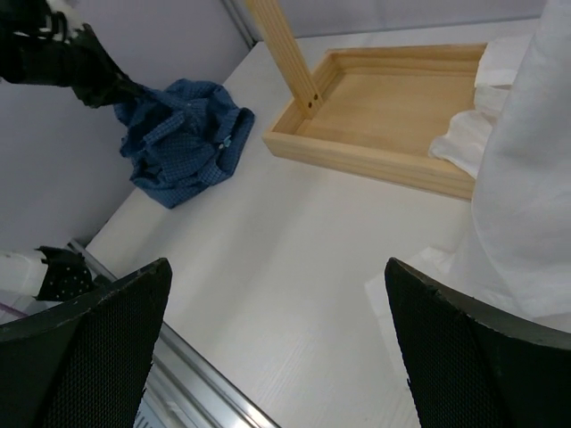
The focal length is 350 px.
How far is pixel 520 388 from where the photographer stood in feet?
0.213

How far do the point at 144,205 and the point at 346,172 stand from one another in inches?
18.24

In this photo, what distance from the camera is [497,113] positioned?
0.422m

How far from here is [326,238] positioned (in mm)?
498

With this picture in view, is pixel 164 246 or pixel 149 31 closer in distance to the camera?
pixel 164 246

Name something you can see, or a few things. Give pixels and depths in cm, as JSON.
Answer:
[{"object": "shirt", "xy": [183, 142], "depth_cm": 68.4}]

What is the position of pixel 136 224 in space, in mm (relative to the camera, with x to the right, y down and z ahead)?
(-314, 15, 736)

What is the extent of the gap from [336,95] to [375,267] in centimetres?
37.1

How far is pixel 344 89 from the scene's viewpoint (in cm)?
66.4

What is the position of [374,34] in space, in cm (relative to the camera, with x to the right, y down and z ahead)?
(19.0, -39.1, 74.3)

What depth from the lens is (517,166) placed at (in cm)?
18.0

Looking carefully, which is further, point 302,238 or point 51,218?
point 51,218

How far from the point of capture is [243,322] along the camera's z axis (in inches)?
18.96

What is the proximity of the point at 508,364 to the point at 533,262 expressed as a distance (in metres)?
0.172

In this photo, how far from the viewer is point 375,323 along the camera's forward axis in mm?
399

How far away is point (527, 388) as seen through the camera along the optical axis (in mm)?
63

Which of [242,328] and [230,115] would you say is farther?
[230,115]

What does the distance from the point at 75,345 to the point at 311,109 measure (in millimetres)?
623
